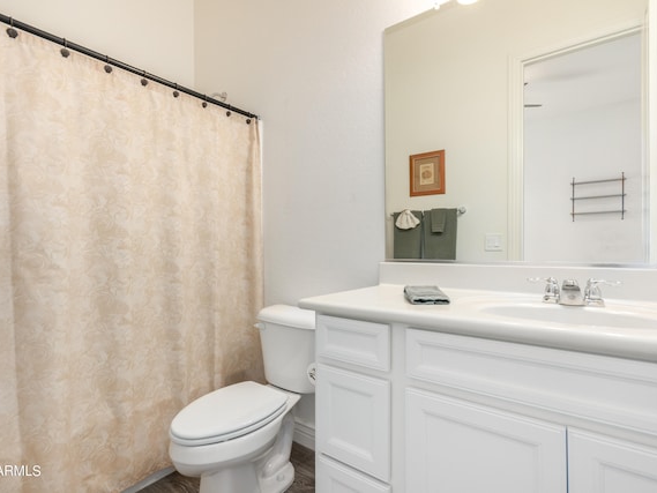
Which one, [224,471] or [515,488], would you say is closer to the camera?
[515,488]

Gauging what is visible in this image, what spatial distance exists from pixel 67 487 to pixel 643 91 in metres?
2.34

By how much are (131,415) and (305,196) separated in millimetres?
1238

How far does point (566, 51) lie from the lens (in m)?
1.13

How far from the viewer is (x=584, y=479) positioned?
26.7 inches

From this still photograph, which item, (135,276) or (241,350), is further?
(241,350)

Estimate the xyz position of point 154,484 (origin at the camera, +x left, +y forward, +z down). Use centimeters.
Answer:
(78, 151, 106)

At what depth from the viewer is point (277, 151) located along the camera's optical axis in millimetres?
1863

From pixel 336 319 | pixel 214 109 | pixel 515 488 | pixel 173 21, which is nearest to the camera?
pixel 515 488

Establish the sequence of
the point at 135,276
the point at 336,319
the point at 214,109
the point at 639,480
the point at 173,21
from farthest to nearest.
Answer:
the point at 173,21 > the point at 214,109 > the point at 135,276 > the point at 336,319 > the point at 639,480

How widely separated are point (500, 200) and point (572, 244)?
0.89 ft

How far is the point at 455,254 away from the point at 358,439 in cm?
76

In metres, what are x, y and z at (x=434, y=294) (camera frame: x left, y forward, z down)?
(-0.33, 1.06, 0.15)

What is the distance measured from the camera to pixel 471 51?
4.25ft

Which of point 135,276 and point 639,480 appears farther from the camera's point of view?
point 135,276

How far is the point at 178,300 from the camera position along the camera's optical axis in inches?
61.6

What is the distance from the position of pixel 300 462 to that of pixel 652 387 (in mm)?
1476

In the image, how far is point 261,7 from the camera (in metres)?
1.90

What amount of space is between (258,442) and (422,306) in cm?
77

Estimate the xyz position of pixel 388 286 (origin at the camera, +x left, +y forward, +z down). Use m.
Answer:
(-0.25, 1.42, 0.17)

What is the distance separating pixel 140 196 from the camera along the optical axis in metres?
1.45

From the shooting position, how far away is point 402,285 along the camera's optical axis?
1415mm

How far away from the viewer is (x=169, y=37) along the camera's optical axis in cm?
212
